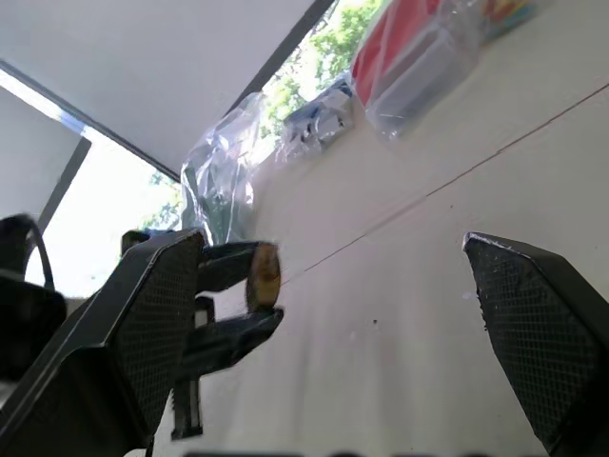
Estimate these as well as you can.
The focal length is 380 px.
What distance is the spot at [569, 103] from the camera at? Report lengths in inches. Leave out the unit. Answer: 8.6
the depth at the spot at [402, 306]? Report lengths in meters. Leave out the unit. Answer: 0.244
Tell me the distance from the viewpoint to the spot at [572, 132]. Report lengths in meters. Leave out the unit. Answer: 0.208
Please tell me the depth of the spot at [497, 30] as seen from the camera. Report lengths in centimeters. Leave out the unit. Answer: 31.1
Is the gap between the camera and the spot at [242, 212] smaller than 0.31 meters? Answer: nope
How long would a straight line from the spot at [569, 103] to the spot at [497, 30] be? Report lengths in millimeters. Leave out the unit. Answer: 129
